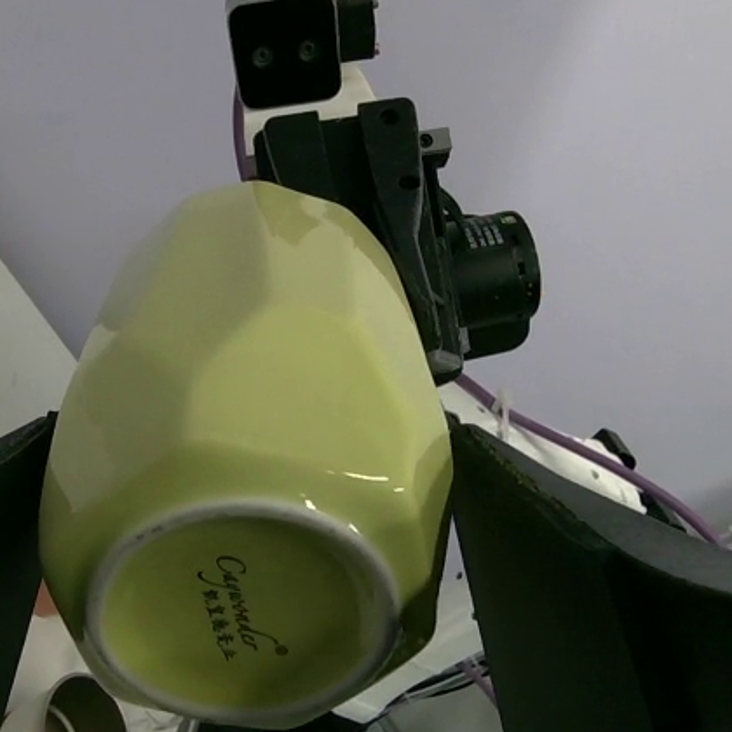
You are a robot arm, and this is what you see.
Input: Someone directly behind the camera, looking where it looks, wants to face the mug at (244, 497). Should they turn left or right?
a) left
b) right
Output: a
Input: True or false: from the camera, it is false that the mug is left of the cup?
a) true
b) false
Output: a
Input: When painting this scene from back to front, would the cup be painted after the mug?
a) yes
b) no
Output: b
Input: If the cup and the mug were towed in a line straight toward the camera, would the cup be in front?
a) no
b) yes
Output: a
